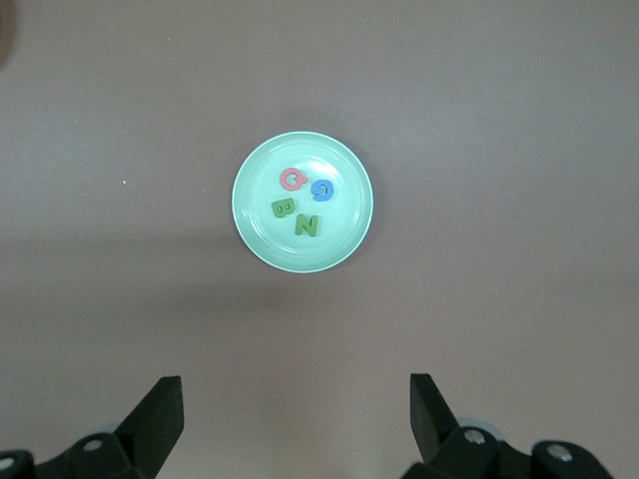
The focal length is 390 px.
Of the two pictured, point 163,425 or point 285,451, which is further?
point 285,451

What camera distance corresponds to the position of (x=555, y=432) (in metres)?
0.612

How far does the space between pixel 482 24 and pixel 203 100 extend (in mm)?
399

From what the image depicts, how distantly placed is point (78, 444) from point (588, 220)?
64.7 centimetres

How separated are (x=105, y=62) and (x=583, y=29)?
2.169 feet

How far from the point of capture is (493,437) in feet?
0.344

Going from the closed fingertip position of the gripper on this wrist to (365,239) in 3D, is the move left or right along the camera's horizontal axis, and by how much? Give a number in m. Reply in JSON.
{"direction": "right", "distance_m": 0.076}

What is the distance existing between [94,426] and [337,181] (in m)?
0.567

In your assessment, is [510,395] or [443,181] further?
[510,395]

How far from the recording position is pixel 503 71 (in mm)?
528

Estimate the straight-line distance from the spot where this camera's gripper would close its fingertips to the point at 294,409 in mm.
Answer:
503

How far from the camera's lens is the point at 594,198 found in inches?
21.71

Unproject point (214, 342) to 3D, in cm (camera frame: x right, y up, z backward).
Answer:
(-16.9, -16.0, -60.4)

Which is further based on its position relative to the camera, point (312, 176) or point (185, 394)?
point (185, 394)

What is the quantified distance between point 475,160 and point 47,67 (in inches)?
24.58

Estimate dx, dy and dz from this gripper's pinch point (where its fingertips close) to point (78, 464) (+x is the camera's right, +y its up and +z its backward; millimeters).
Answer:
(-50, 4, 68)

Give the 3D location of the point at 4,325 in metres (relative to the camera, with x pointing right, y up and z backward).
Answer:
(-0.507, -0.135, -0.611)

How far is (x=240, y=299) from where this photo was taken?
1.942 feet

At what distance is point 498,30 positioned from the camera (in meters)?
0.520

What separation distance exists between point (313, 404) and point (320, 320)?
14.2cm

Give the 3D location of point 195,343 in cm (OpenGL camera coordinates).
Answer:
(-19.9, -16.2, -60.6)

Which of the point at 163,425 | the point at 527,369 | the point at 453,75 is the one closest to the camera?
the point at 163,425

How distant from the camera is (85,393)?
0.626 meters

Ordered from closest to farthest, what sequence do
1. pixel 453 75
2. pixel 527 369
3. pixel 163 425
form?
pixel 163 425, pixel 453 75, pixel 527 369

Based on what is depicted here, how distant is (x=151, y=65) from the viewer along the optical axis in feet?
1.776

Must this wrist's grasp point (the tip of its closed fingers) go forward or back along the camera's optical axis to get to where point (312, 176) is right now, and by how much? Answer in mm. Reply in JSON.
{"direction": "forward", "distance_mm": 392}

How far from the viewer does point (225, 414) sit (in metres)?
0.624
